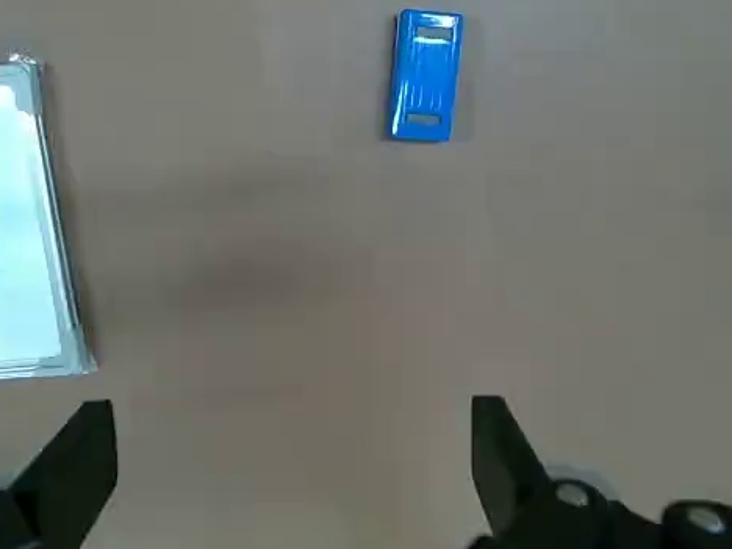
1. In a straight line, how far is the blue eraser from the fingertips? Use cm. Round it.
41 cm
